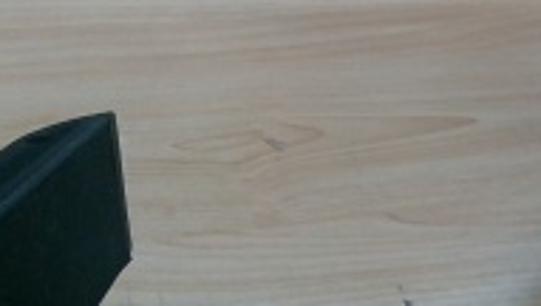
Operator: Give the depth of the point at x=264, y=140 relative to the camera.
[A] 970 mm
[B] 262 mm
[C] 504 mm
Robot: [B]
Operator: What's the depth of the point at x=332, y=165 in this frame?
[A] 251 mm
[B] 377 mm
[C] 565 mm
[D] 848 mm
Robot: [A]
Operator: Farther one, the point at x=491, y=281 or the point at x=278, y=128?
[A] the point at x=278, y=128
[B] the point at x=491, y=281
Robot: [A]
